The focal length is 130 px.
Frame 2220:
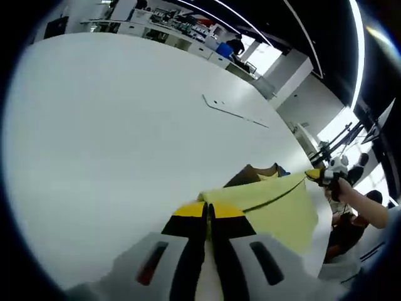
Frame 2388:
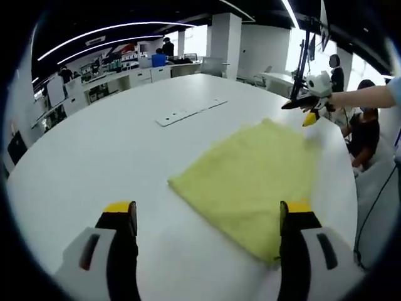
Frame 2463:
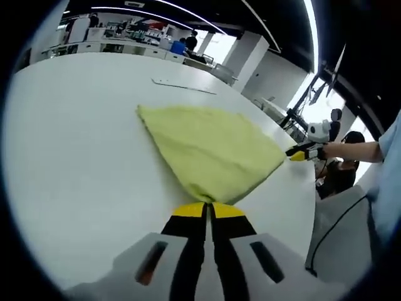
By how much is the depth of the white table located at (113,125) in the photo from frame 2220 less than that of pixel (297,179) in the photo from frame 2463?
17.5 cm.
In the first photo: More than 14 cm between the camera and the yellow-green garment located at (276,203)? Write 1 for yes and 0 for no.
1
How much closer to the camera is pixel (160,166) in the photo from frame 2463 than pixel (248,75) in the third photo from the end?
212.6 cm.
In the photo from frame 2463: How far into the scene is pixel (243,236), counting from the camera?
~6.4 cm.
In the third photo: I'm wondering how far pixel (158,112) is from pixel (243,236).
~23.4 cm.
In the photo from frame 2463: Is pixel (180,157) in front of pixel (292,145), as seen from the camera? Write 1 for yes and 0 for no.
1
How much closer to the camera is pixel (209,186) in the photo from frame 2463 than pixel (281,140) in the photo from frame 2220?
32.8 cm.
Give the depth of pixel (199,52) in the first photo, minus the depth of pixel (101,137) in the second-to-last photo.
133.7 cm.
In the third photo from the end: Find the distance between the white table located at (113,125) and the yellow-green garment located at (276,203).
~26.1 cm.
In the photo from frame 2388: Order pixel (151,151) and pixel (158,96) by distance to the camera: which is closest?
Pixel (151,151).
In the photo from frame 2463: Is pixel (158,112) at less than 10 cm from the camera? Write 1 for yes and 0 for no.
0
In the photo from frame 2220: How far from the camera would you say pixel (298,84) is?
~315.8 cm.
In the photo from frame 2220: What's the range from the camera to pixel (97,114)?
~13.2 cm.
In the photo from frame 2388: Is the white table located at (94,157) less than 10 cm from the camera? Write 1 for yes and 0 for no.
0
